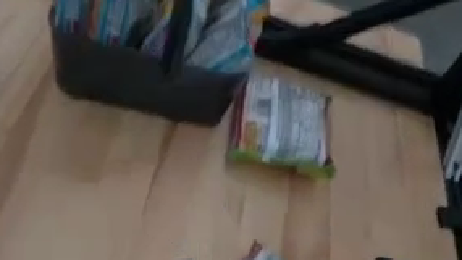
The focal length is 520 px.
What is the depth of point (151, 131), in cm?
54.3
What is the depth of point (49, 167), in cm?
48.0
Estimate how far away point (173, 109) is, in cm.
54.9
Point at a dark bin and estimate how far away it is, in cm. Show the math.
Position in the image: (112, 75)
Edge pixels: (53, 58), (230, 104)
Size in the image = √((230 - 53)² + (104 - 58)²) = 183 px
Physical size ≈ 18.0 cm
Depth = focal length · physical size / size in the image = 520 · 18.0 / 183 = 51.1 cm
